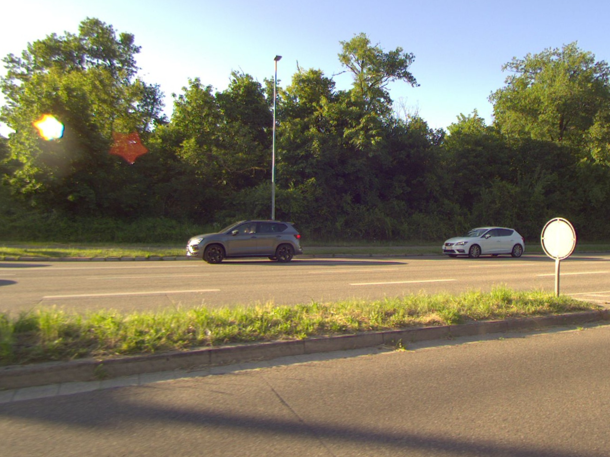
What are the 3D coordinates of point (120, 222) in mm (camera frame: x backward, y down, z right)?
(-26574, -360, -10255)

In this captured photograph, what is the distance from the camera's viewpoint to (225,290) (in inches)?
365

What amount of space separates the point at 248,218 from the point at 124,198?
24.1ft

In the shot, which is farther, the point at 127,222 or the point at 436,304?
the point at 127,222

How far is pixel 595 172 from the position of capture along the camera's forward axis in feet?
112

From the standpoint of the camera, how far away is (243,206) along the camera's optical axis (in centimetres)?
2967

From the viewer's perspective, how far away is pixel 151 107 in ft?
150

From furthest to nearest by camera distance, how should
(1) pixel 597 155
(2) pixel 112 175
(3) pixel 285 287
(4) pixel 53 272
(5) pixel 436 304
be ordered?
1. (1) pixel 597 155
2. (2) pixel 112 175
3. (4) pixel 53 272
4. (3) pixel 285 287
5. (5) pixel 436 304

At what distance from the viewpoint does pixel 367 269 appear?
14.0 metres

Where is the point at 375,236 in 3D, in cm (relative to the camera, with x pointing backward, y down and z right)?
(-2901, 46, 459)

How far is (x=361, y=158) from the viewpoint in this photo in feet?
120

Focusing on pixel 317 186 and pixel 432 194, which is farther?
pixel 432 194

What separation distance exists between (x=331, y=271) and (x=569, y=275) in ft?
21.7

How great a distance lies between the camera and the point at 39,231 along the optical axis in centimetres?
2528

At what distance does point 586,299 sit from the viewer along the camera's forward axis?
828 centimetres

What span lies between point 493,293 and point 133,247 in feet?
55.6

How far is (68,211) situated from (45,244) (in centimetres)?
484

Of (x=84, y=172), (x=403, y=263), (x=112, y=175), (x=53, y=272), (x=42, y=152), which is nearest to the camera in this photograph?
(x=53, y=272)

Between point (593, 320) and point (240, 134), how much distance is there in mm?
27951

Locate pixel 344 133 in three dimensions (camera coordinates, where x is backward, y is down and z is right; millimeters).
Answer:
(-31120, -6265, 2788)

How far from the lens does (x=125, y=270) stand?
13268 millimetres

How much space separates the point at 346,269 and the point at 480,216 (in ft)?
70.3

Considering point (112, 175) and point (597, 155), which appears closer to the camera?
point (112, 175)
